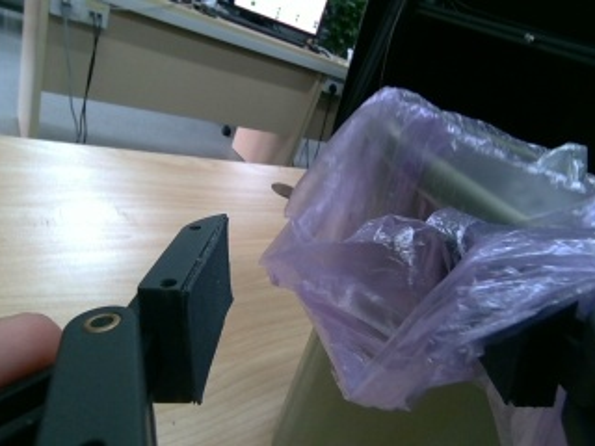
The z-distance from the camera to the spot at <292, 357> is 308 millimetres.
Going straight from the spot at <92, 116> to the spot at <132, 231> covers 2114 millimetres.
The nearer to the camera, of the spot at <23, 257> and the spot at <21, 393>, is the spot at <21, 393>.
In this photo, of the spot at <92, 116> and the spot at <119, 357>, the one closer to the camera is the spot at <119, 357>.
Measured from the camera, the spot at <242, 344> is 302 millimetres away.
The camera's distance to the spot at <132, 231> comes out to 369 millimetres.
